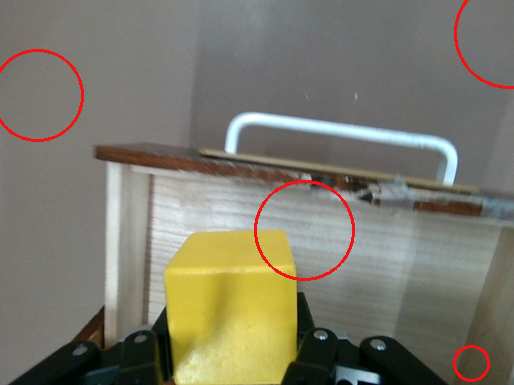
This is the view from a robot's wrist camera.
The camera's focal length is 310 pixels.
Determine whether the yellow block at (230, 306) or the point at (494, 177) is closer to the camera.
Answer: the yellow block at (230, 306)
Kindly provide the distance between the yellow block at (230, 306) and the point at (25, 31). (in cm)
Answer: around 42.0 cm
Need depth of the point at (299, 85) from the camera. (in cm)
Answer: around 35.0 cm
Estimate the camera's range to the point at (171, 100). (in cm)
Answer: around 36.3 cm
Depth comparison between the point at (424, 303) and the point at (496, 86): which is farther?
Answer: the point at (496, 86)
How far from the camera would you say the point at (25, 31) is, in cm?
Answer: around 35.5 cm
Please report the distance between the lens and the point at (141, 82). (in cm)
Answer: around 36.0 cm
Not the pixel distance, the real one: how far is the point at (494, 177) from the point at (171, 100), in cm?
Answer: around 38.9 cm
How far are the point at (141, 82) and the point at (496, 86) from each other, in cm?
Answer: around 39.7 cm
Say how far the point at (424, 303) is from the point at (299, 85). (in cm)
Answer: around 25.4 cm
